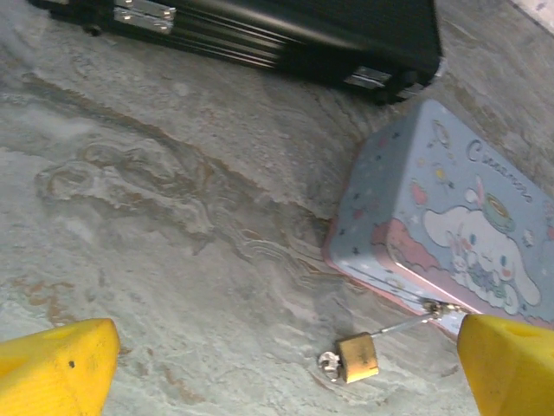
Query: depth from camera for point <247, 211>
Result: Somewhere near 9.6 inches.
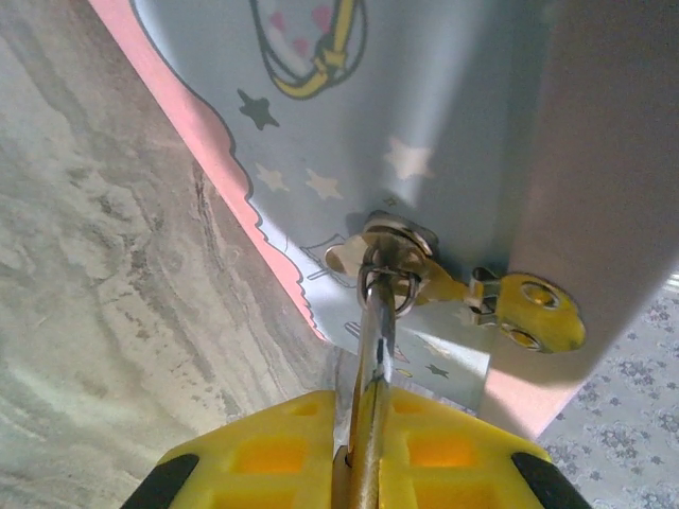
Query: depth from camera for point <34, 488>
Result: Somewhere near 2.9 inches.
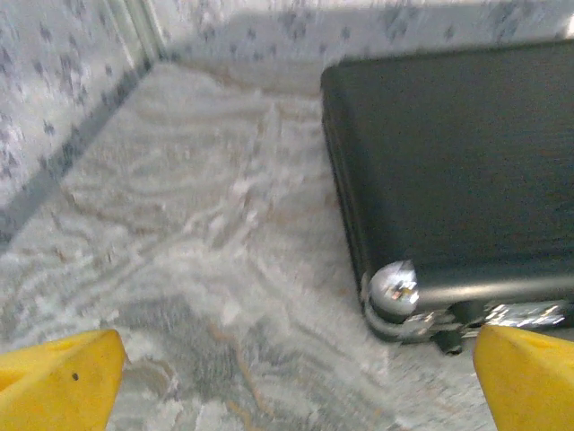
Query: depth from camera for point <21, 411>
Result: Somewhere near 2.4 inches.
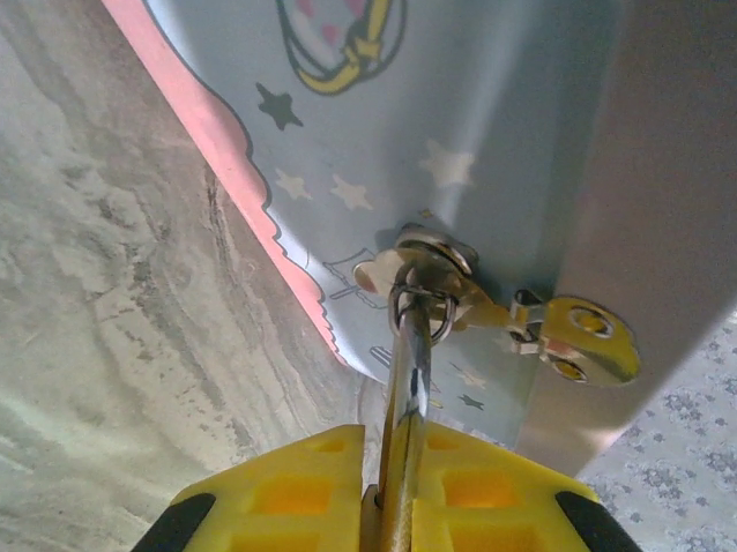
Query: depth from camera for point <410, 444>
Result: Somewhere near 2.4 inches.
